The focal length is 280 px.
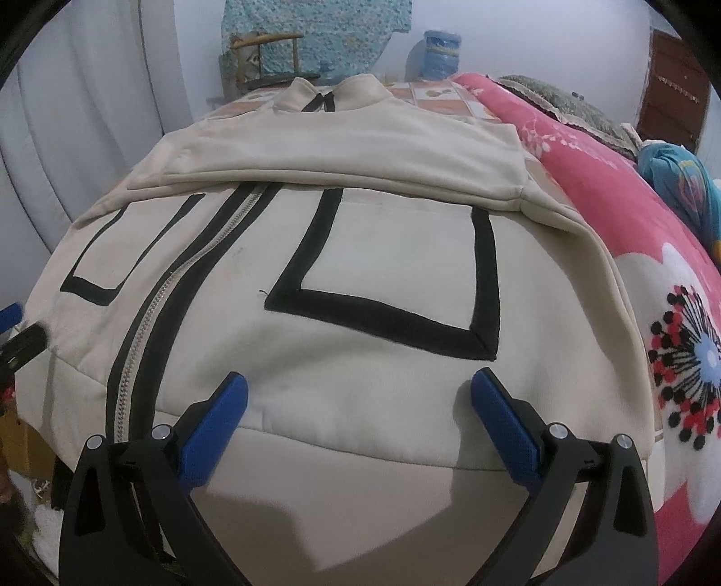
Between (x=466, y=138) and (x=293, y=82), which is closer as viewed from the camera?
(x=466, y=138)

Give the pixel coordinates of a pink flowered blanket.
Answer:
(631, 216)

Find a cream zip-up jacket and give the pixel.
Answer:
[360,251]

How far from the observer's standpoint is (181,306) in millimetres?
125

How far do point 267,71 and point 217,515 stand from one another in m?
2.245

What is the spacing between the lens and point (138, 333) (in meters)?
0.113

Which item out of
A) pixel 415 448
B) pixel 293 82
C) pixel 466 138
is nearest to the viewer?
pixel 415 448

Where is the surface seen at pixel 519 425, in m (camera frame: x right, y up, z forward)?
(0.052, -0.041, 0.071)

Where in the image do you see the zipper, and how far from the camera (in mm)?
[160, 295], 127 mm

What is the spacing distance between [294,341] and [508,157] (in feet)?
0.827

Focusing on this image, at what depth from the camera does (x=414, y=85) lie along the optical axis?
49.6cm

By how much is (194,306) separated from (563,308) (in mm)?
202

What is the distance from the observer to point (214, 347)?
0.381ft

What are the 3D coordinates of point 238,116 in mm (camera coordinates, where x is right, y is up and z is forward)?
(-186, 284, 337)

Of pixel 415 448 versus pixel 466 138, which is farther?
pixel 466 138

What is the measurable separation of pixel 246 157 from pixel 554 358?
0.906 ft

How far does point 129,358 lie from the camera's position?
10.5 cm

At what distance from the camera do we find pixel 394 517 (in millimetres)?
81

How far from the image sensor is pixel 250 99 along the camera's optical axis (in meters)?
0.472

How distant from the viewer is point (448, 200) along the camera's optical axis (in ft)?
0.631
